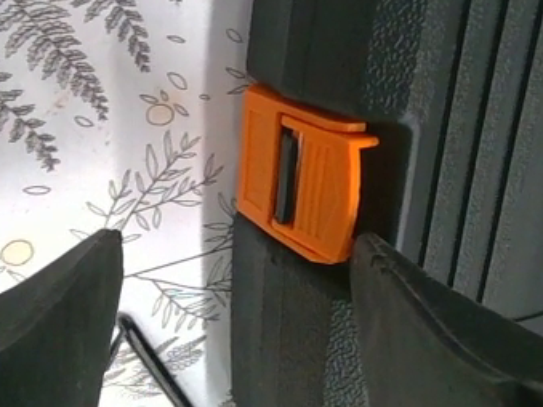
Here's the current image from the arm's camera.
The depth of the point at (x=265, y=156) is 0.17 m.
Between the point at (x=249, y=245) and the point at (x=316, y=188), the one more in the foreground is the point at (x=316, y=188).
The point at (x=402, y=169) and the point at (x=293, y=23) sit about 0.04 m from each other.
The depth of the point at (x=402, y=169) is 0.14 m.
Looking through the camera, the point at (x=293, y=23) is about 0.15 m away.
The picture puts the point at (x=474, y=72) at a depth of 0.14 m.
